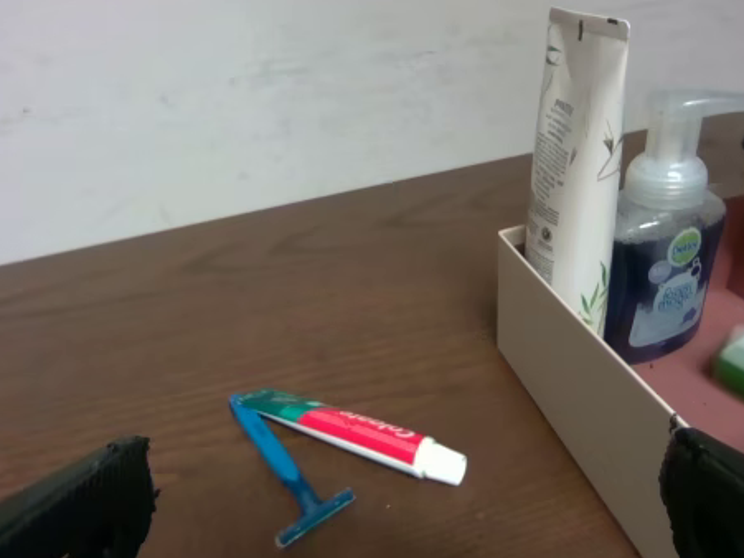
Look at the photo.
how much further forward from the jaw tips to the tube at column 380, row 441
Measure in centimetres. 15.0
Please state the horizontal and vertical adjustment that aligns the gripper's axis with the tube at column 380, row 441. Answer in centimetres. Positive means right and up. -0.9, -14.0
